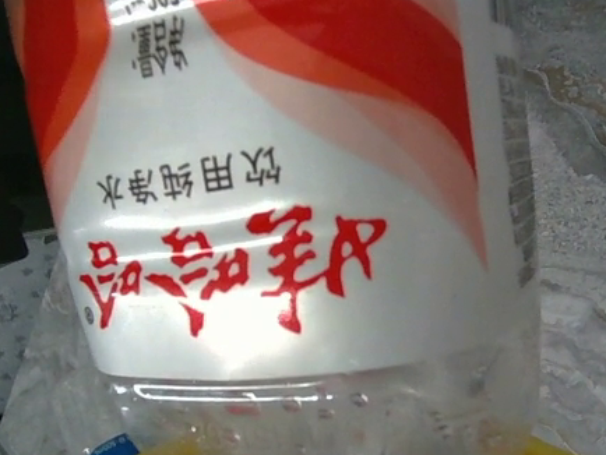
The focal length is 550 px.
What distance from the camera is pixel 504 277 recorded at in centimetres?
6.8

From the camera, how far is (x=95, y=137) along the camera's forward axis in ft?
0.211

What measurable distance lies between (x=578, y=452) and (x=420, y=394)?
19.8 cm

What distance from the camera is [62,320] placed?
2.155ft

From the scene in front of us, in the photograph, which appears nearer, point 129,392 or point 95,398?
point 129,392

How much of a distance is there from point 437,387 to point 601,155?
229 mm

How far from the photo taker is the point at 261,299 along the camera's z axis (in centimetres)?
6.1

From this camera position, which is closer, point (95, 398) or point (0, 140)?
point (0, 140)

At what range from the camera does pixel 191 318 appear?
63 mm

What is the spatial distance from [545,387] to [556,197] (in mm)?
91

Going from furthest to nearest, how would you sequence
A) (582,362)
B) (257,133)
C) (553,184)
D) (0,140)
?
(553,184) → (582,362) → (0,140) → (257,133)

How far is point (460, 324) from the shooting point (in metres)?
0.064

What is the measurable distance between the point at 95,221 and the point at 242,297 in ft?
0.067

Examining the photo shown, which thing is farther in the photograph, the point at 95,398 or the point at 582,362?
the point at 95,398

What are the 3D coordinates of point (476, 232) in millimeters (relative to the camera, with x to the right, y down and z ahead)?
(21, 1, 66)

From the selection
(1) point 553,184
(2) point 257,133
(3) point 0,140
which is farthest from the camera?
(1) point 553,184

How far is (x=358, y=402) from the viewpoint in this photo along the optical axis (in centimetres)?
6.1

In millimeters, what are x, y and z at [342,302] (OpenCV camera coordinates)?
(5, 8, 61)

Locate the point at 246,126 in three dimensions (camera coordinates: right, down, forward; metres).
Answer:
(-0.006, -0.011, 0.059)

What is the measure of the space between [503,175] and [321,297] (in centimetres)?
2.9

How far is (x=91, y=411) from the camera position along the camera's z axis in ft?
1.759

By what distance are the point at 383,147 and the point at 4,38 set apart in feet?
0.355

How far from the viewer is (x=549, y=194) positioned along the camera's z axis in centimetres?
26.1
